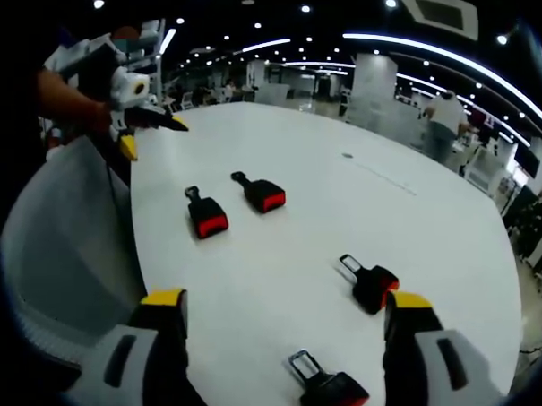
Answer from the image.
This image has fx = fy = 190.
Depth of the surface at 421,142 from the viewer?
about 2511 mm
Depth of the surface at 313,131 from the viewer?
about 801 mm
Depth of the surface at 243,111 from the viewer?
about 1215 mm
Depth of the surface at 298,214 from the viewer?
about 316 mm
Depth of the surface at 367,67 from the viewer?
about 3575 mm
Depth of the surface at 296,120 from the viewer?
about 975 mm
